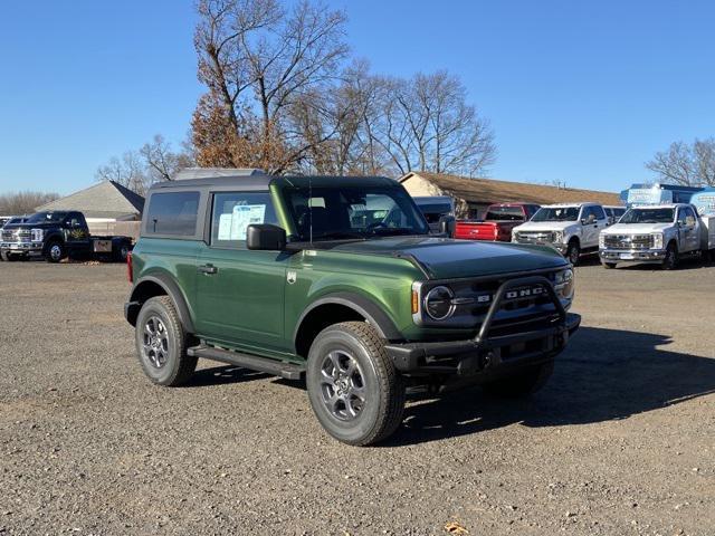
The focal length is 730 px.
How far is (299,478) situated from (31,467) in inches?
71.9

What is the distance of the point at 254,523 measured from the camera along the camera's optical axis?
399cm

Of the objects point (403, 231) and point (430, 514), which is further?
point (403, 231)

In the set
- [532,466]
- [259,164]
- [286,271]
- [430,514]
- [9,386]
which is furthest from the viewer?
[259,164]

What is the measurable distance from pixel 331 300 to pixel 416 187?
45351 millimetres

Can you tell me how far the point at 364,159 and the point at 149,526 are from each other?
5704cm

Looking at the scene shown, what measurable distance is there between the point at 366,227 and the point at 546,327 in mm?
1798

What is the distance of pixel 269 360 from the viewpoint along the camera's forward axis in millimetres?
6172

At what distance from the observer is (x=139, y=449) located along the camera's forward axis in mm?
5242

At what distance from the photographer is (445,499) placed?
14.0ft

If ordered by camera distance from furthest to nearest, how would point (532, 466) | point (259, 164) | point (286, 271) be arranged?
point (259, 164) → point (286, 271) → point (532, 466)

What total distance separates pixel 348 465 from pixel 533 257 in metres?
2.14

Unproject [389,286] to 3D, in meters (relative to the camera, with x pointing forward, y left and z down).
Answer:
(5.03, -0.22, 0.13)

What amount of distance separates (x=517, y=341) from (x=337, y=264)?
4.65 ft

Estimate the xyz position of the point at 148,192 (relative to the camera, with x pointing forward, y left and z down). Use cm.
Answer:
(755, 216, -78)

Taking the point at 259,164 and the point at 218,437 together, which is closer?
the point at 218,437

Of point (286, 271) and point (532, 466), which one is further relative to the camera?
point (286, 271)

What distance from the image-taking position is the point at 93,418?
19.9ft

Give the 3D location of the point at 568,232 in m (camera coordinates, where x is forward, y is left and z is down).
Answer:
(23.05, -6.64, -1.11)

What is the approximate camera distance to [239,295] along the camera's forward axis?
20.3 ft

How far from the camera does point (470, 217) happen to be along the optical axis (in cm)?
4562

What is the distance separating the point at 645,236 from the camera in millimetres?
21125

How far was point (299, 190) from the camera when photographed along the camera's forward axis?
6.25 meters
